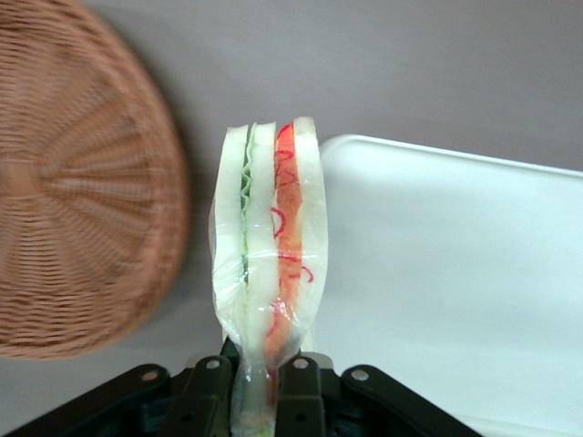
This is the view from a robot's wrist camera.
<question>the depth at the point at x=506, y=153? Tell me briefly.</question>
<answer>27.4 cm from the camera.</answer>
<question>Work out how far the point at x=391, y=156 is from the camera's viewpoint. Tell me briefly.</question>
<answer>Looks like 27.9 cm.</answer>
<question>What's the camera depth reading for the point at x=207, y=143? Tell me briefly.</question>
<answer>Estimated at 28.6 cm.</answer>
<question>Need depth of the point at x=31, y=110 from the camera. Tell me briefly.</question>
<answer>Estimated at 27.2 cm.</answer>
<question>the depth at the point at x=492, y=302? Answer in a sentence.</question>
<answer>I'd estimate 30.9 cm.</answer>
<question>What distance is there between the point at x=368, y=151 and the point at x=207, y=143? Tell me briefly.</question>
<answer>13.0 cm or so.</answer>
<question>How far is the point at x=354, y=59 from me, looking through this camera? Answer in a sentence.</question>
<answer>It's about 26.3 cm away.</answer>
